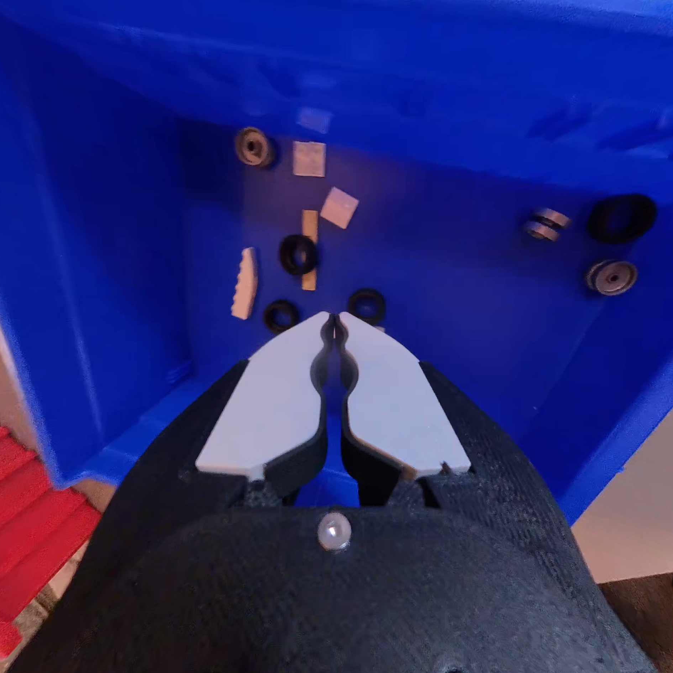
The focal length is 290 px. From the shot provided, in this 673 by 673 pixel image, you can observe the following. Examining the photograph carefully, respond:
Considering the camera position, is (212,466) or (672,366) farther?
(672,366)

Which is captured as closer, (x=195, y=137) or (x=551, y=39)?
(x=551, y=39)

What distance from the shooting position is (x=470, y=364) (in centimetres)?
19.2

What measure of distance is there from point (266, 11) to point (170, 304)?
6.69 inches

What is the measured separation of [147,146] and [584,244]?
0.238 meters

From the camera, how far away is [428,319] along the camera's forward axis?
185 millimetres

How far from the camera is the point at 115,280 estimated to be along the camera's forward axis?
0.509ft

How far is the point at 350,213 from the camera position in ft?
0.538

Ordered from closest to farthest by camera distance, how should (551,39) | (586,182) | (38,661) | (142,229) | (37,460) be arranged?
(38,661), (551,39), (586,182), (142,229), (37,460)

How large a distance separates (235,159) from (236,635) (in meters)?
0.199

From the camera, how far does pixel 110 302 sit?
0.156 m

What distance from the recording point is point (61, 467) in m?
0.153

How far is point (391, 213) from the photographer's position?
16.4 centimetres

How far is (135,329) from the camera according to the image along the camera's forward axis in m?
0.176

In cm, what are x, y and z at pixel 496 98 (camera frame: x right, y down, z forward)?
(4.8, -7.1, 8.5)

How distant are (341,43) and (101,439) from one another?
8.75 inches

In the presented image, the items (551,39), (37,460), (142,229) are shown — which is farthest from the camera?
(37,460)

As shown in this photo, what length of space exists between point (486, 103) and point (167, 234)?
0.178 m

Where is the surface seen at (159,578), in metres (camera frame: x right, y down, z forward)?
(-0.027, 0.037, 0.044)

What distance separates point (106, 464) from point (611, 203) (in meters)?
0.304

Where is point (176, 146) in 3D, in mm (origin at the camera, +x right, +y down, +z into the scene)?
(-94, -112, 168)

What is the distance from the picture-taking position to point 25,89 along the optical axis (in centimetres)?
10.1

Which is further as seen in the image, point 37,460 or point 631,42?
point 37,460
